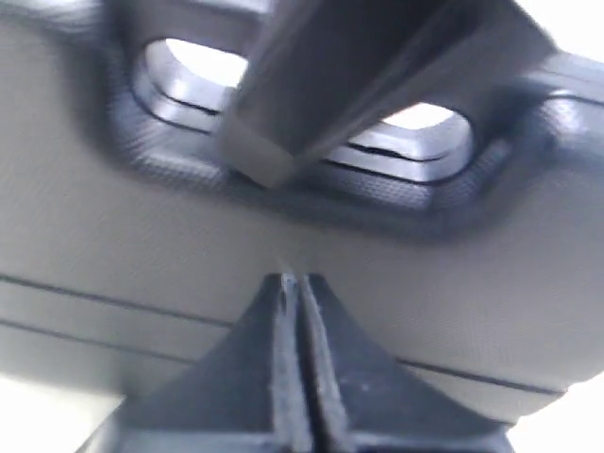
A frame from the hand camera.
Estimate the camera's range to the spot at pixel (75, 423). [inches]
8.8 inches
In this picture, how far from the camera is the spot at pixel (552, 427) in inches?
11.1 inches
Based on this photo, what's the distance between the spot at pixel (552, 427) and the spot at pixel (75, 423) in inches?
10.5 inches
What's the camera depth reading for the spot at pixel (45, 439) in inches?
8.6 inches
